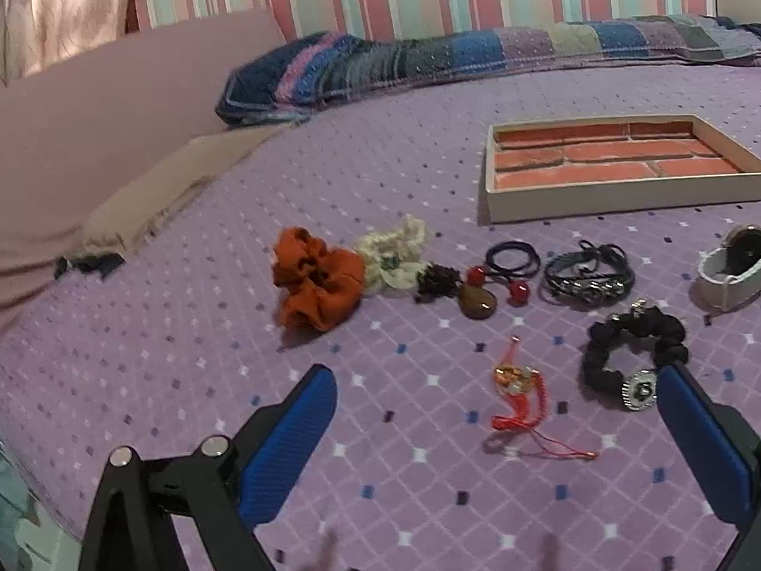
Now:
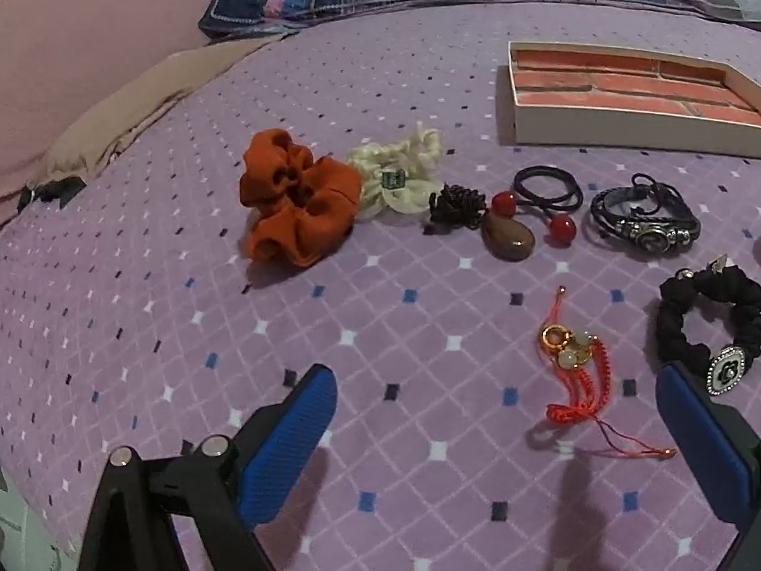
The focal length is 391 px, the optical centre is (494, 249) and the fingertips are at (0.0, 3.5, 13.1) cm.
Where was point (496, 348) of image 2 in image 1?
[463, 383]
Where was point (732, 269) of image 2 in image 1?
[652, 309]
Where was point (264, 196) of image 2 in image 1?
[291, 279]
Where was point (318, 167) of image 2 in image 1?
[332, 255]
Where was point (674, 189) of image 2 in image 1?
[619, 247]
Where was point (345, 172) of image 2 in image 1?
[353, 259]
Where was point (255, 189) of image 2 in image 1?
[285, 275]
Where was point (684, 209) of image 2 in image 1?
[623, 264]
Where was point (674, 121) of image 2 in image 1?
[628, 185]
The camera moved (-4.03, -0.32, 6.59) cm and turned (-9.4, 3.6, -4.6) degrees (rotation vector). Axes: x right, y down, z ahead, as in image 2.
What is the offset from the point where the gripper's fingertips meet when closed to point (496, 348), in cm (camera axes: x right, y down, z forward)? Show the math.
In image 1: (463, 383)
Lens distortion: small
Corrected for the turn = (463, 383) rotated by (9.4, -3.6, 4.6) degrees = (432, 312)
Shift in x = 432 - 496 = -64 px
Pixels from centre = 432 - 494 = -62 px
Depth = (focal length · move right - pixels from centre · move ahead) / shift = (391 · (-4.03) - (-62) · 6.59) / (-64) = (-1575.73 - (-408.58)) / (-64) = -1167.15 / (-64) = 18.2 cm
Right of the camera = (x - centre x) · depth / focal length = (496 - 494) · 18.2 / 391 = 0.1 cm
Down from the camera = (y - centre y) · depth / focal length = (348 - 249) · 18.2 / 391 = 4.6 cm
Offset = (right, down, depth) - fingertips = (0.1, 4.6, 18.2) - (0.0, 3.5, 13.1) = (0.1, 1.1, 5.1) cm
Would closing now pinch that exact spot? no
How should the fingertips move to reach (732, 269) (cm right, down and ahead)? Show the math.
In image 1: (652, 309)
Lens distortion: too large to triangulate
Depth by eye ≈ 17.3 cm
Right of the camera ≈ 12.2 cm
Down from the camera ≈ 1.0 cm
Offset = (right, down, depth) - fingertips = (12.2, 1.0, 17.3) - (0.0, 3.5, 13.1) = (12.2, -2.5, 4.2) cm
Would closing now pinch that exact spot? no
